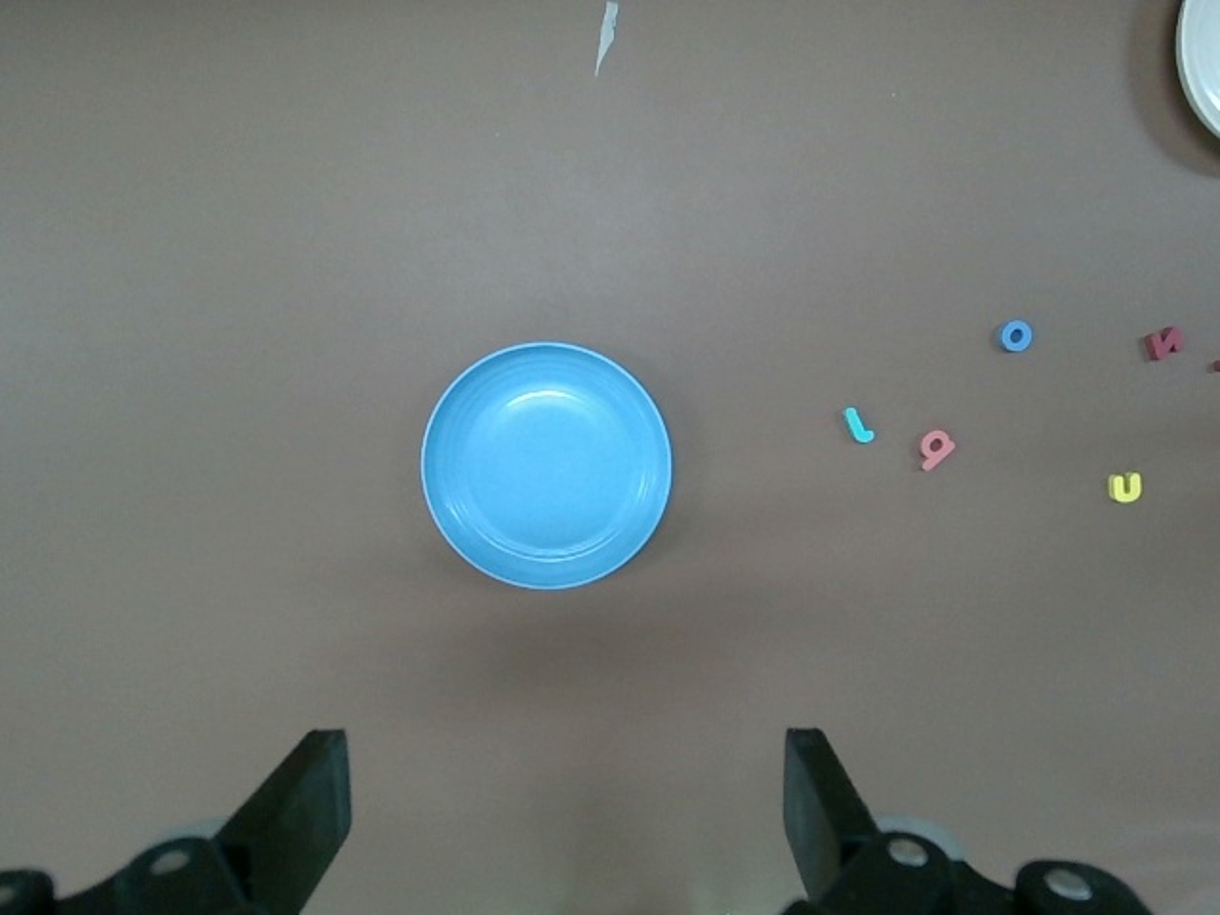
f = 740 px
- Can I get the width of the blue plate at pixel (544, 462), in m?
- 0.196 m
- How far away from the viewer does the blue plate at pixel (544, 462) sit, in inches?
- 23.6 in
